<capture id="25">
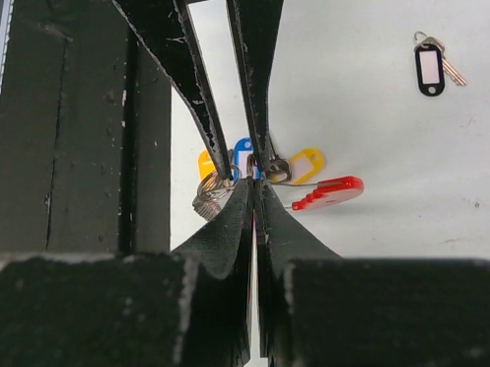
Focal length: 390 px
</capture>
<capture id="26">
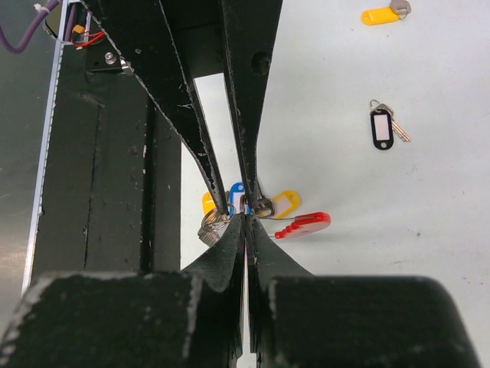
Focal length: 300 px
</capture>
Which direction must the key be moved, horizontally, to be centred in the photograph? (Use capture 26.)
Left

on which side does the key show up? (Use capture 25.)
Right

